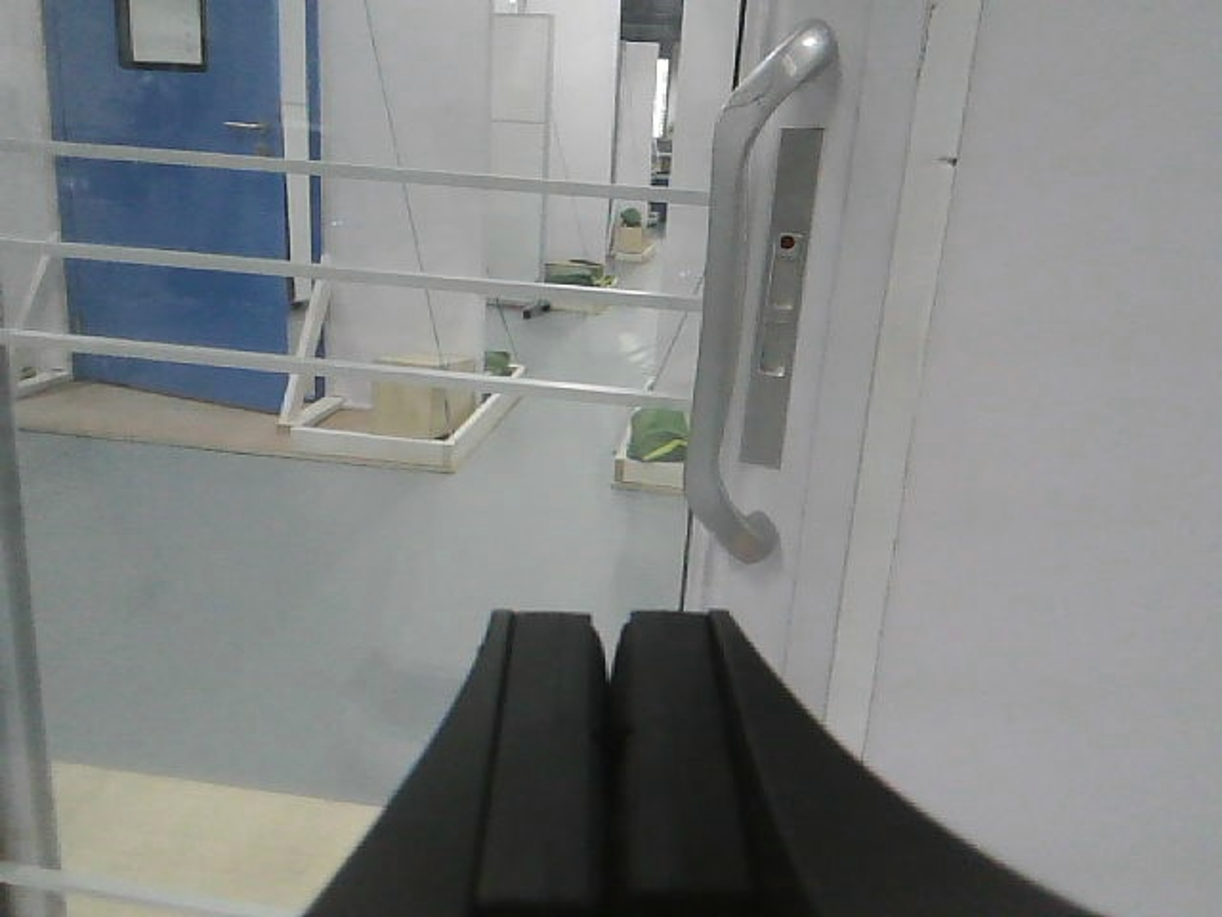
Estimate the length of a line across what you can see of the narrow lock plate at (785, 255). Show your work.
True size ≈ 20.1 cm
Edges: (759, 464), (802, 128)
Apparent size = √((802 - 759)² + (464 - 128)²) = 339 px
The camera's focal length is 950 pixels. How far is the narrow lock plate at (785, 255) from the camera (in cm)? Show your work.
Depth = focal length · true size / apparent size = 950 · 20.1 / 339 = 56.3 cm
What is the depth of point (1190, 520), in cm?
58.7
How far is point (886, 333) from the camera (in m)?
0.568
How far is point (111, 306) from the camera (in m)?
0.673
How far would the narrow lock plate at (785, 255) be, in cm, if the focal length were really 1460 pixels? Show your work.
Depth = focal length · true size / apparent size = 1460 · 20.1 / 339 = 86.6 cm
